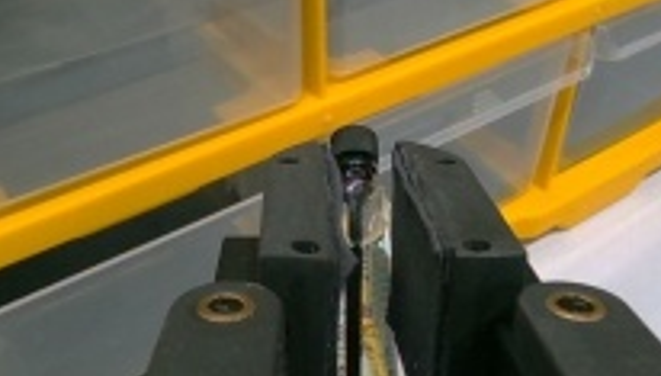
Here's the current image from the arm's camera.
Prompt: Is the spot at pixel [75, 319] out past 400 millimeters from the camera? (Y/N)
Response: N

Prompt: Which of the spot at pixel [1, 184] or the spot at pixel [614, 310] is the shorter distance from the camera?
Response: spot at pixel [614, 310]

Prompt: The spot at pixel [1, 184] from the spot at pixel [614, 310], distance (millimetres)? No need to be exact.
Response: 143

